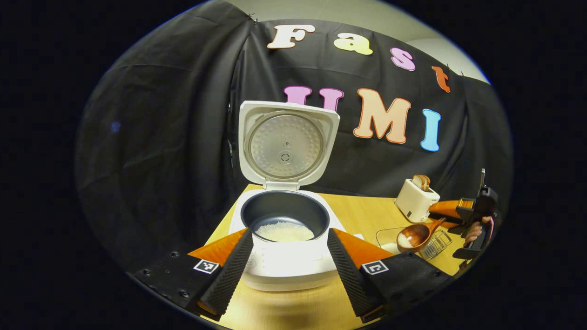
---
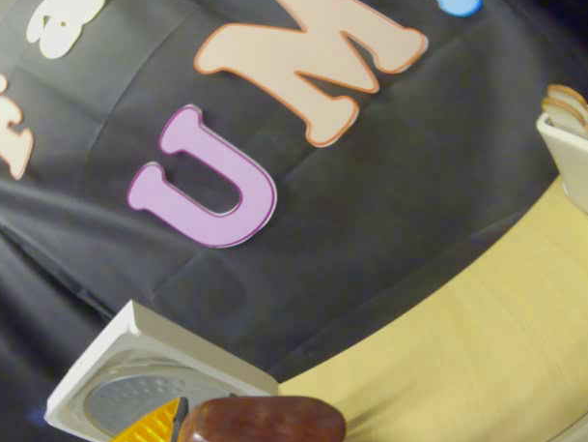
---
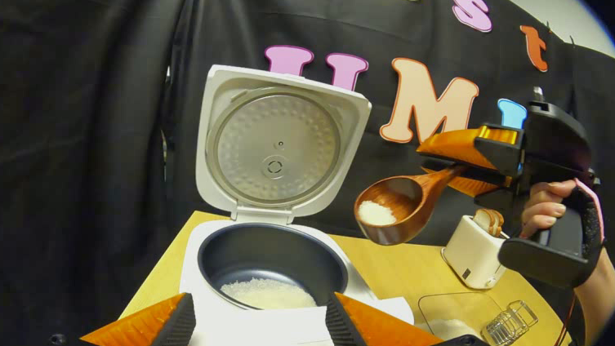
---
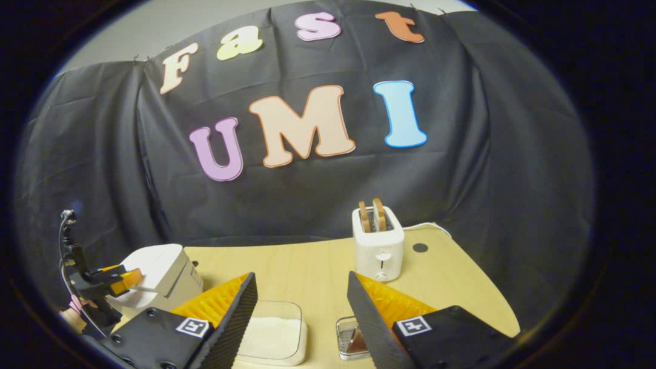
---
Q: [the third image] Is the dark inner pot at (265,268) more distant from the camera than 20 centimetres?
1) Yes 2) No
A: 1
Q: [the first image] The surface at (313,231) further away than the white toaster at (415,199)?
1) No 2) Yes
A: 1
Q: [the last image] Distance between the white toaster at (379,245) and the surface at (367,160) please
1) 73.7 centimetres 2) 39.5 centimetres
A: 2
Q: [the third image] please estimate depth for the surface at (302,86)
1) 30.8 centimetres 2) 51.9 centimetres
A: 1
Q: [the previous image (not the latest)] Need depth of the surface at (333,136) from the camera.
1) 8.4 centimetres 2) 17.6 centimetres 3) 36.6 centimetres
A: 3
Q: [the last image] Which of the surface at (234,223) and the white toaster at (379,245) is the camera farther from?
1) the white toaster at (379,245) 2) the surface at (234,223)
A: 2
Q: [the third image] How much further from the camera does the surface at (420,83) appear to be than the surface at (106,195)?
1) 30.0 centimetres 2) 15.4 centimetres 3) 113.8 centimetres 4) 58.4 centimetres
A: 2
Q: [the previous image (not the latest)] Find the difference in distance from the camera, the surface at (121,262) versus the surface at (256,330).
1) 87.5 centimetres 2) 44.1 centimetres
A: 2
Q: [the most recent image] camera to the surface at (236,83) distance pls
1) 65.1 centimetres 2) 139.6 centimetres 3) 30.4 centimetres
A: 1
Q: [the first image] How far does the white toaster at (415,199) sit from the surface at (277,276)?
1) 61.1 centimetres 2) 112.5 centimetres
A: 1
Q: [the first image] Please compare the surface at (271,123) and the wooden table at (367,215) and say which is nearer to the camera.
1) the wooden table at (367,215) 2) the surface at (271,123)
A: 2
